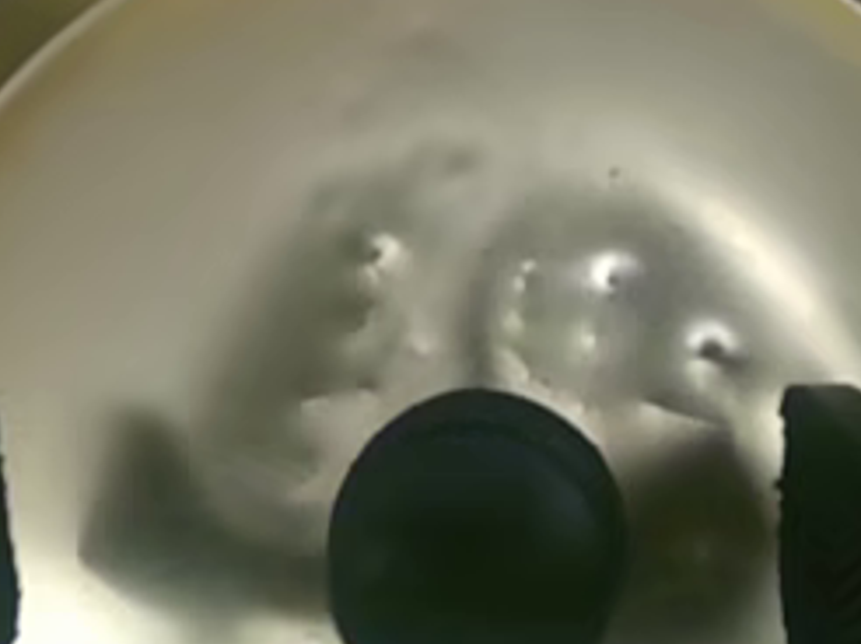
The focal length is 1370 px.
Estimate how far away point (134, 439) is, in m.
0.133
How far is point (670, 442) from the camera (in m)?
0.133
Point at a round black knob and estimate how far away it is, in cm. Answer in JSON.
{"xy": [481, 516], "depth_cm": 11.7}
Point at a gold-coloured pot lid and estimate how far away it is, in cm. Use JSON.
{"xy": [568, 50], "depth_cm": 14.0}
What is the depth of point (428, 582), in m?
0.117
